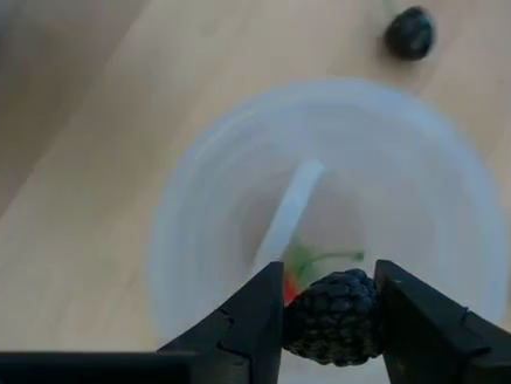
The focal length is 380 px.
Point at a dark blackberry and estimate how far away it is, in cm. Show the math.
Location: (332, 319)
Endpoints: (328, 276), (333, 364)
Size in pixels = √((333 - 328)² + (364 - 276)²) = 88 px
Actual size ≈ 2.2 cm
Distance = focal length · actual size / size in pixels = 380 · 2.2 / 88 = 9.5 cm
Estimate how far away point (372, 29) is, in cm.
19.5
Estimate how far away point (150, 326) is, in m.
0.188
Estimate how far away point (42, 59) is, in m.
0.180
